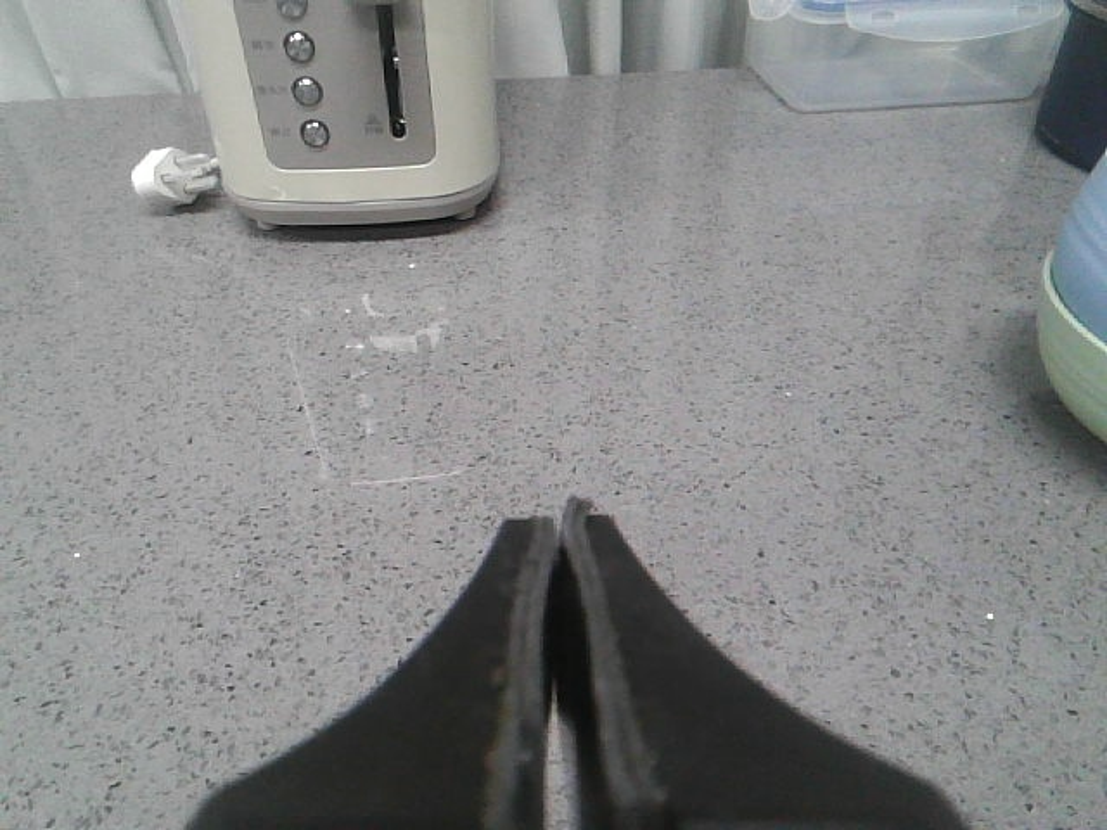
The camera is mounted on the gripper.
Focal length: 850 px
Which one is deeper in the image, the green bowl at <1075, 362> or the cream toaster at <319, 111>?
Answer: Ranking the cream toaster at <319, 111> and the green bowl at <1075, 362> by depth, the farther comes out as the cream toaster.
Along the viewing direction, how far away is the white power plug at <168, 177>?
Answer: The white power plug at <168, 177> appears at a camera distance of 47.2 cm.
